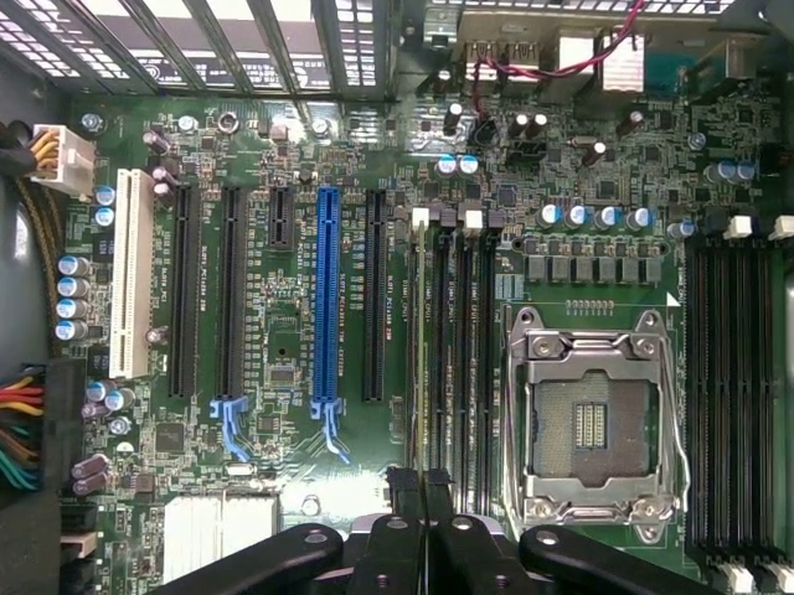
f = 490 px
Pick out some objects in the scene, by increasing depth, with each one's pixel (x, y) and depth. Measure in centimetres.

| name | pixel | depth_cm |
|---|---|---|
| red cable | [624, 32] | 19.1 |
| white power connector | [73, 175] | 19.9 |
| silver heatsink | [199, 531] | 20.2 |
| green motherboard | [338, 306] | 21.4 |
| silver CPU socket | [591, 431] | 21.4 |

